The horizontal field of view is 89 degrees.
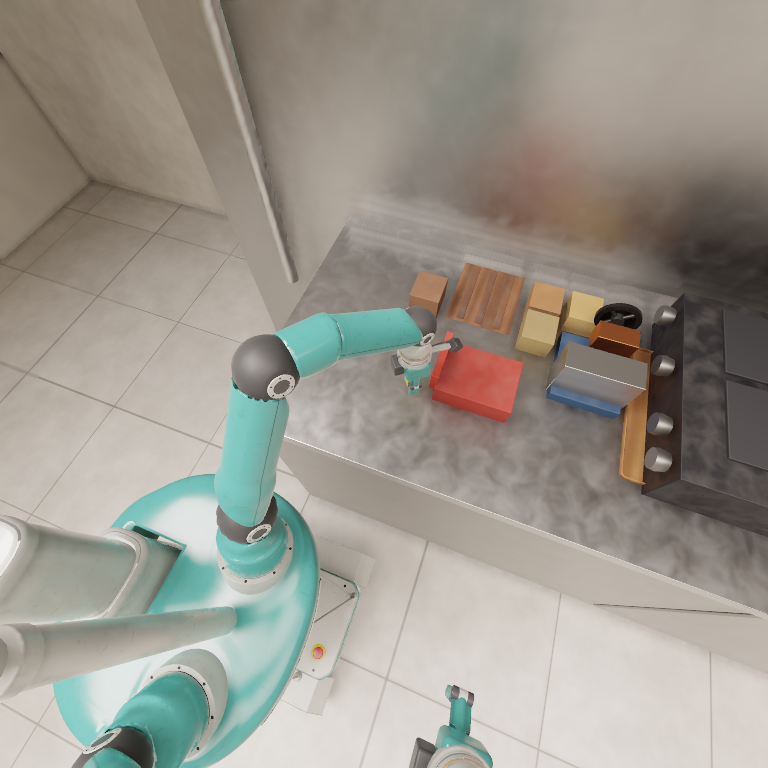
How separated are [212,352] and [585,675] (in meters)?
2.163

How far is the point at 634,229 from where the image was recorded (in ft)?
3.191

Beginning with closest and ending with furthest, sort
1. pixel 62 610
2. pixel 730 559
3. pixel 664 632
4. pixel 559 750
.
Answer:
pixel 62 610 → pixel 730 559 → pixel 559 750 → pixel 664 632

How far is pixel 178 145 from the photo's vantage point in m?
2.218

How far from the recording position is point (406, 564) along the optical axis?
1596mm

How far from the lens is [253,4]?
0.855 metres

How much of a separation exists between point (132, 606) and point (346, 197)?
1.170 metres

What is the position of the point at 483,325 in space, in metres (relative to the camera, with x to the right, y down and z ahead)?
(0.268, -0.158, 1.051)

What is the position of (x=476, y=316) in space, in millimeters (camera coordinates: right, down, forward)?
(252, -184, 1061)

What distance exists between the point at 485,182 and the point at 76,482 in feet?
6.749

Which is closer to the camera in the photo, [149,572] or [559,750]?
[149,572]

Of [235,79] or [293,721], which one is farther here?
[293,721]

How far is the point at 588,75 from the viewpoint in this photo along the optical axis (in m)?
0.755

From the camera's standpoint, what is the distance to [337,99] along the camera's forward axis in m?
0.963

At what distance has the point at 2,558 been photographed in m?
0.503

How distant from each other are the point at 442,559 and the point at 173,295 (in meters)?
2.030

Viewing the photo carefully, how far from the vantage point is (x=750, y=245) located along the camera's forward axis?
2.980ft

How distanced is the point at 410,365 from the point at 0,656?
64.0 centimetres

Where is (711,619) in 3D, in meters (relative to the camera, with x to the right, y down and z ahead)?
(0.851, 0.612, 1.013)

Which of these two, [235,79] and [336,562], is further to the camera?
[336,562]

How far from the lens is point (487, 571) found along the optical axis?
158.2cm

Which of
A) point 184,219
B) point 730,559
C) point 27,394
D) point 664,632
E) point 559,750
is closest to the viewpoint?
point 730,559

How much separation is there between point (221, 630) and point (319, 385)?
1.755ft
